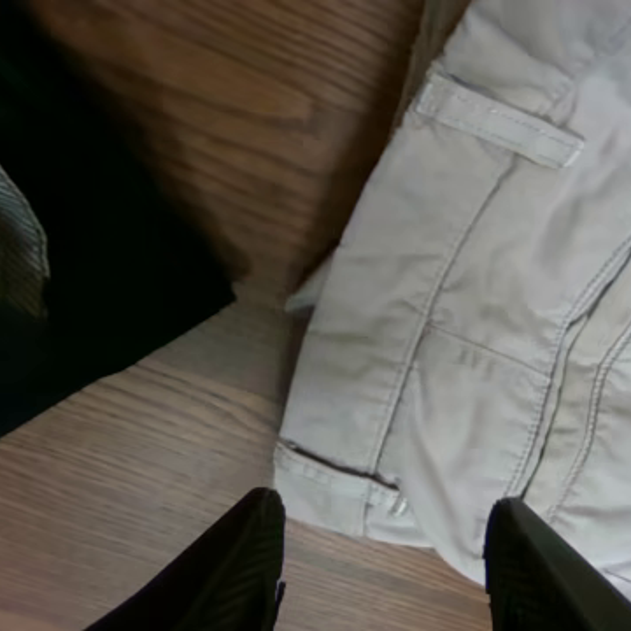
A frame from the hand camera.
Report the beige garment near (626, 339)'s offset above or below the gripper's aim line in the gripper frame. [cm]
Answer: The gripper should go 2.8 cm down.
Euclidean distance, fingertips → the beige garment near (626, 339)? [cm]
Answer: Looks like 14.8 cm.
